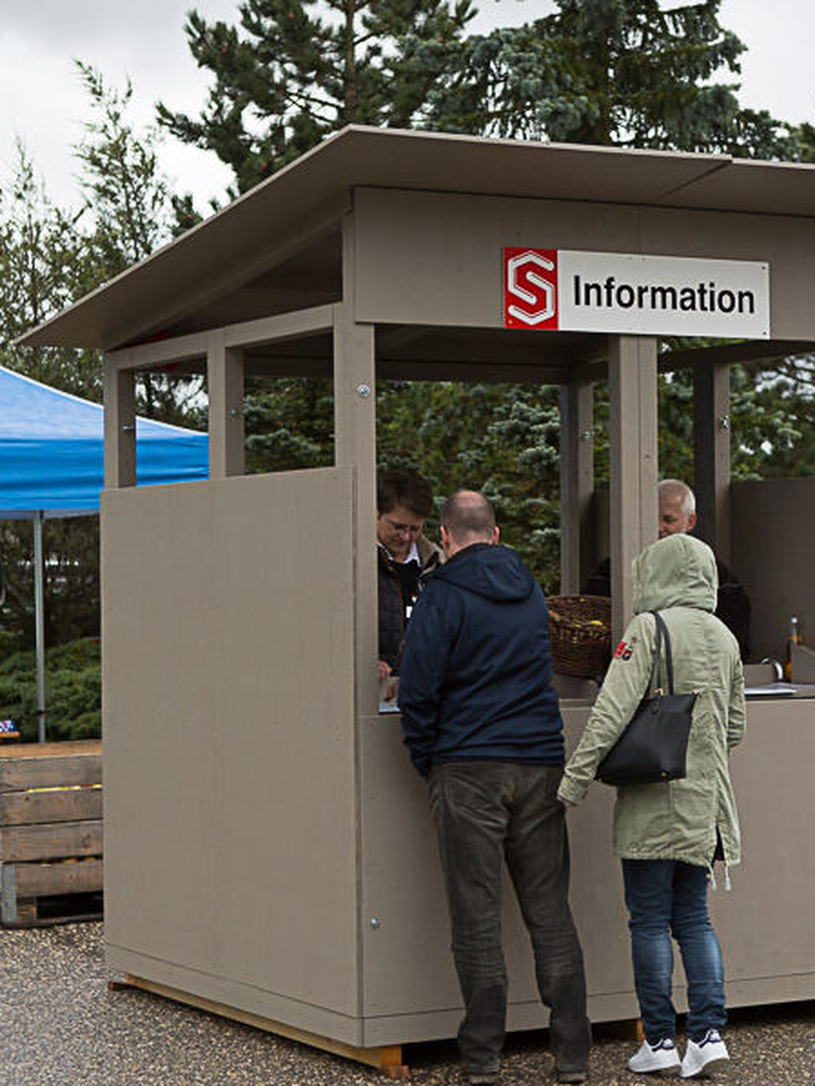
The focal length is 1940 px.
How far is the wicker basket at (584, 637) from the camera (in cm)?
735.9
